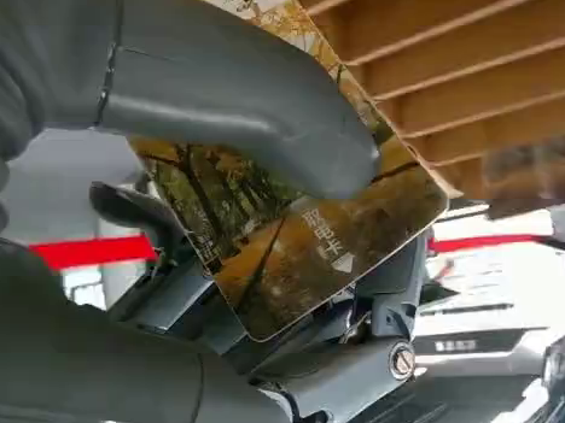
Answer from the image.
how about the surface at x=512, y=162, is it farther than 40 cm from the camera No
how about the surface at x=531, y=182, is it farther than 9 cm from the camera Yes
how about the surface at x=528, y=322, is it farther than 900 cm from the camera No
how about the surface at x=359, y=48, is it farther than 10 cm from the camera Yes
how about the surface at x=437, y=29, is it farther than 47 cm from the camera No
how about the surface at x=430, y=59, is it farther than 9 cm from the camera Yes
